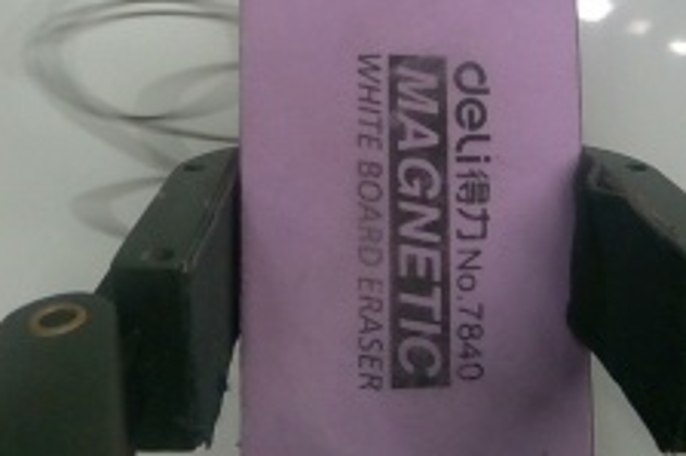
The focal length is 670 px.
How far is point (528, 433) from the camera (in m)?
0.087
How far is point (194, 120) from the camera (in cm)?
14.3
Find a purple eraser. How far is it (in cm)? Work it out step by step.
Pixel: (418, 399)
Edge pixels: (243, 182), (571, 182)
Size in the image = 571 - 243 = 328 px
Physical size: about 4.4 cm
Distance from the camera = focal length * physical size / size in the image = 670 * 4.4 / 328 = 9.0 cm
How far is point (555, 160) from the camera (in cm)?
9.1
